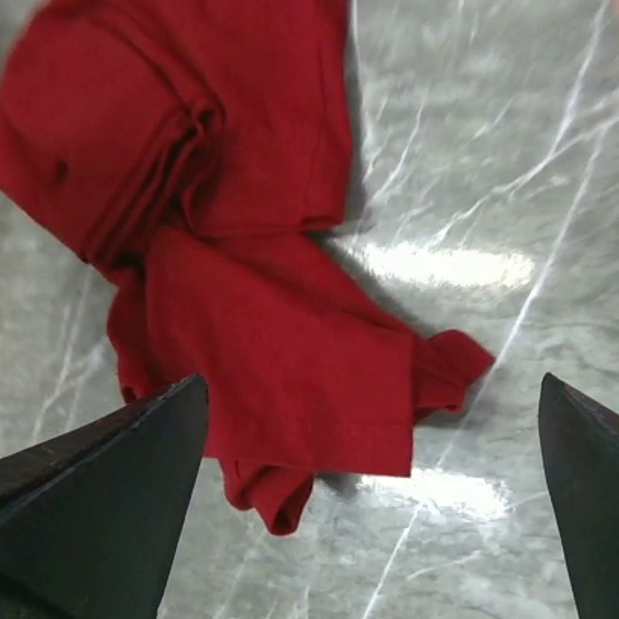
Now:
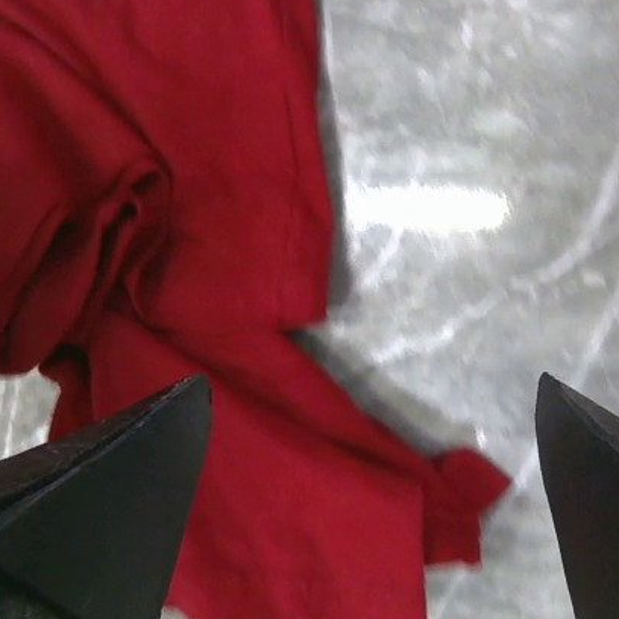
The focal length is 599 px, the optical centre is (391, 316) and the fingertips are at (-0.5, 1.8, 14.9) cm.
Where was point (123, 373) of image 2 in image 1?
[173, 272]
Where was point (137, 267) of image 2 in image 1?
[191, 187]
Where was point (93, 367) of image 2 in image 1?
[148, 272]
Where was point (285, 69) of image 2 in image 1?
[319, 28]
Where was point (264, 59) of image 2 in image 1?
[303, 22]
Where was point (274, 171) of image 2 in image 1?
[306, 107]
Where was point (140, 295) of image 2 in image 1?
[192, 211]
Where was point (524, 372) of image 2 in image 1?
[503, 261]
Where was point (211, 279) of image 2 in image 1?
[251, 196]
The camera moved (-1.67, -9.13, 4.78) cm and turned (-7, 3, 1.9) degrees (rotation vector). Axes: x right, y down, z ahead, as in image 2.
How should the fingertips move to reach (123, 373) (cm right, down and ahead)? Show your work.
In image 1: (173, 272)
Lens distortion: small
Corrected for the turn = (173, 272) rotated by (7, -3, -1.9) degrees = (130, 204)
Parallax in y = 204 − 373 = -169 px
Pixels from centre = 204 − 316 = -112 px
Depth = (focal length × move down − pixels from centre × move ahead) ÷ parallax = (599 × (-9.13) − (-112) × 4.78) ÷ (-169) = (-5468.87 − (-535.36)) ÷ (-169) = -4933.51 ÷ (-169) = 29.2 cm
Right of the camera = (x − centre x) × depth ÷ focal length = (123 − 391) × 29.2 ÷ 599 = -13.1 cm
Down from the camera = (y − centre y) × depth ÷ focal length = (373 − 316) × 29.2 ÷ 599 = 2.8 cm
Offset = (right, down, depth) − fingertips = (-13.1, 2.8, 29.2) − (-0.5, 1.8, 14.9) = (-12.6, 1.0, 14.3) cm
Between the fingers? no
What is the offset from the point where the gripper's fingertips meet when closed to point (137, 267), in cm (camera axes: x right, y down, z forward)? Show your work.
In image 1: (191, 187)
Lens distortion: small
Corrected for the turn = (191, 187) rotated by (7, -3, -1.9) degrees = (142, 112)
Parallax in y = 112 − 267 = -155 px
Pixels from centre = 112 − 316 = -204 px
Depth = (focal length × move down − pixels from centre × move ahead) ÷ parallax = (599 × (-9.13) − (-204) × 4.78) ÷ (-155) = (-5468.87 − (-975.12)) ÷ (-155) = -4493.75 ÷ (-155) = 29.0 cm
Right of the camera = (x − centre x) × depth ÷ focal length = (137 − 391) × 29.0 ÷ 599 = -12.3 cm
Down from the camera = (y − centre y) × depth ÷ focal length = (267 − 316) × 29.0 ÷ 599 = -2.4 cm
Offset = (right, down, depth) − fingertips = (-12.3, -2.4, 29.0) − (-0.5, 1.8, 14.9) = (-11.8, -4.2, 14.1) cm
Between the fingers? no
